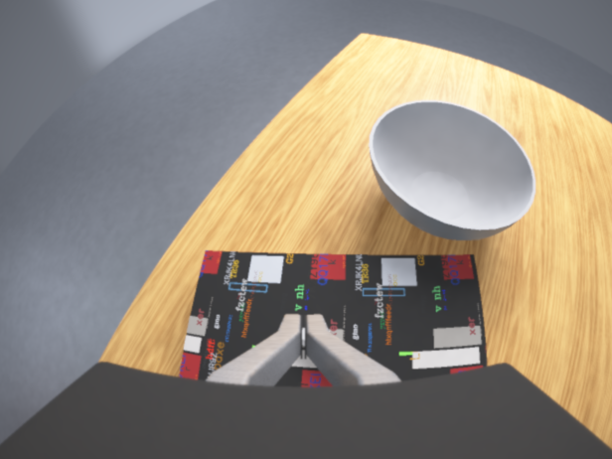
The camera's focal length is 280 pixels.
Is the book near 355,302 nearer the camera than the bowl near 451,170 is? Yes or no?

yes

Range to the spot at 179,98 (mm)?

around 1852 millimetres

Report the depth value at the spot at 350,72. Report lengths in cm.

around 44.2 centimetres

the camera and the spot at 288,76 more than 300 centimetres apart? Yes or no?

no

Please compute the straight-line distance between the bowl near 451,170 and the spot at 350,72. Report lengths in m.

around 0.271 metres

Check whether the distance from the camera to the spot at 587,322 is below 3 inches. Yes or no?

no

